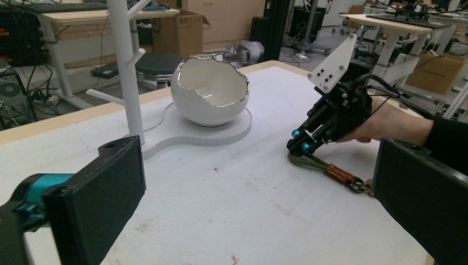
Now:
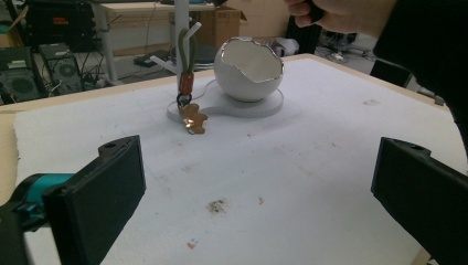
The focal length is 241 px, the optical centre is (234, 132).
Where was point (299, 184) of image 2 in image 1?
[277, 230]
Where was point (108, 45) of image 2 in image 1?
[58, 59]
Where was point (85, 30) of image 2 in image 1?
[30, 41]
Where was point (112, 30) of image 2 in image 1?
[61, 41]
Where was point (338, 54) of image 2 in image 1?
[302, 54]
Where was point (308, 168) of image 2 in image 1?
[285, 205]
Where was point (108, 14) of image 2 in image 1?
[55, 24]
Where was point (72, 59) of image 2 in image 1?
[14, 76]
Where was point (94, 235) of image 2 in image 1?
on the gripper
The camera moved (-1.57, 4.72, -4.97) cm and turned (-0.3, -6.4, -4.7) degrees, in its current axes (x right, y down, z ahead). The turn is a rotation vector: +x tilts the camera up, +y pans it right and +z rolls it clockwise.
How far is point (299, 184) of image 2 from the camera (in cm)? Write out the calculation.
Same point in image 1: (277, 230)
Lens distortion: small
With the camera's turn undone = (277, 230) rotated by (0.3, 6.4, 4.7) degrees = (297, 235)
Shift in y = 235 − 184 = 51 px
Pixels from centre = 235 − 132 = 103 px
Depth = (focal length × move down − pixels from centre × move ahead) / shift = (241 × 4.72 − 103 × (-4.97)) / 51 = (1137.52 − (-511.91)) / 51 = 1649.43 / 51 = 32.3 cm
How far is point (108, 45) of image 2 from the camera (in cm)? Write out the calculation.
Same point in image 1: (58, 59)
Lens distortion: small
With the camera's turn undone = (58, 59) rotated by (0.3, 6.4, 4.7) degrees = (102, 51)
Shift in x = 102 − 108 = -6 px, too small to triangulate
Estimated depth ≈ 170.5 cm
